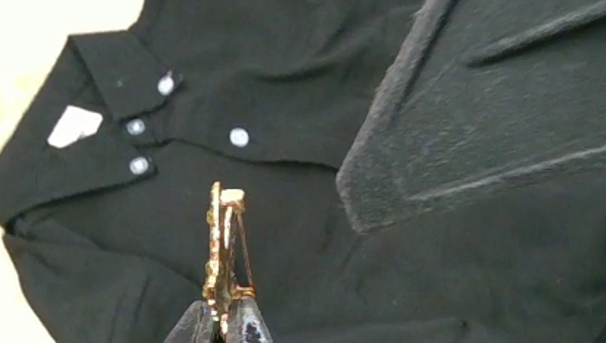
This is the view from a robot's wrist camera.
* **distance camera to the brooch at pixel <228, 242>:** 0.13 metres.
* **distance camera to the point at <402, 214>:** 0.12 metres.
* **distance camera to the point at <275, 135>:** 0.40 metres.
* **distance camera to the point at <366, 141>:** 0.12 metres.
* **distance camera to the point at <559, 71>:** 0.11 metres.
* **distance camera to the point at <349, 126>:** 0.41 metres.
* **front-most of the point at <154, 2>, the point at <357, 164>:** The point at <357, 164>.
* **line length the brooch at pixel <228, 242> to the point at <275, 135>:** 0.27 metres.
